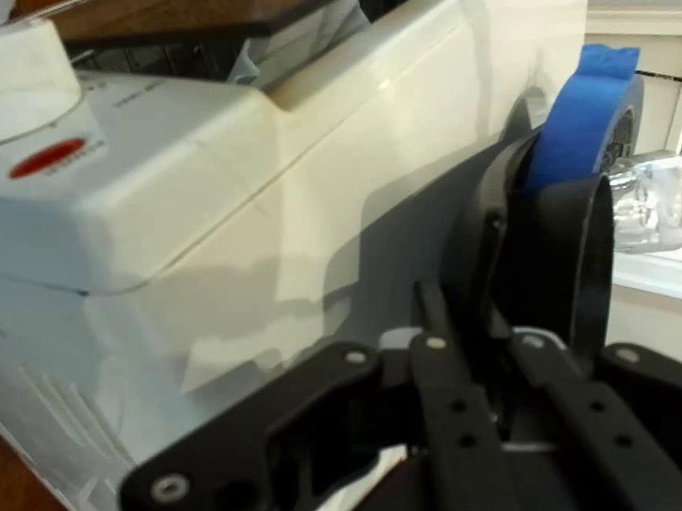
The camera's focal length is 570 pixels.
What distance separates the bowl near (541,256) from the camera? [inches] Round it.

Around 7 in.

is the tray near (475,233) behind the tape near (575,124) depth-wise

No.

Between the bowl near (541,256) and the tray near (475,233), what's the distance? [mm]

Around 24 mm.

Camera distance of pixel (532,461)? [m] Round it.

Around 0.09 m.

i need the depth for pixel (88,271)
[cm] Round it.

Around 10 cm.

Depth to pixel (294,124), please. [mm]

Around 135 mm.

